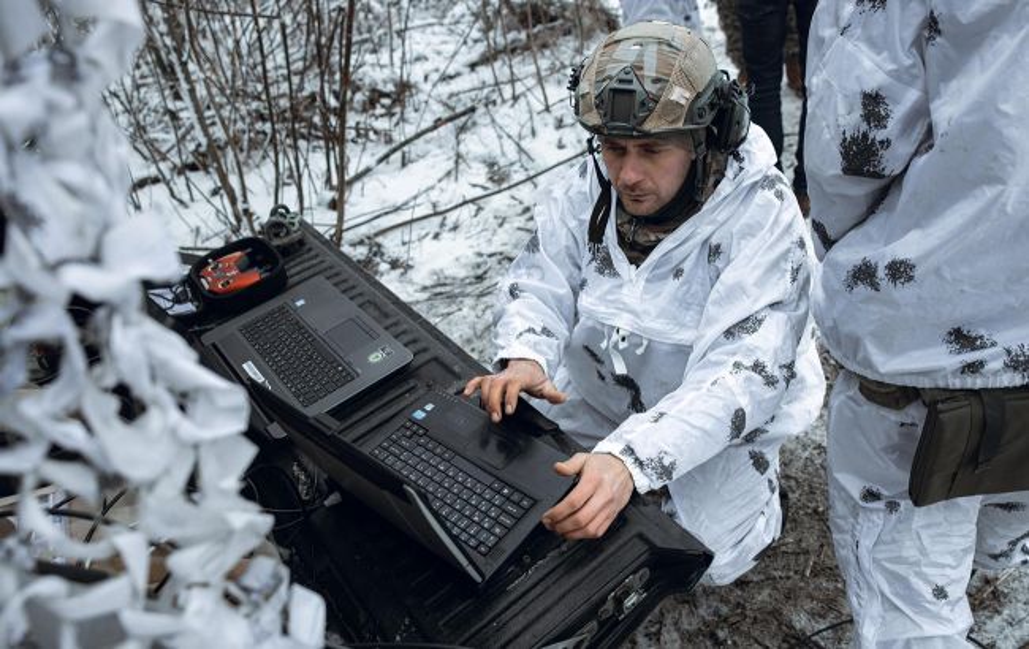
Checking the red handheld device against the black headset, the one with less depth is the black headset.
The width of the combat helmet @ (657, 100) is 0.8 feet.
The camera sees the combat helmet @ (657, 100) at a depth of 5.3 feet.
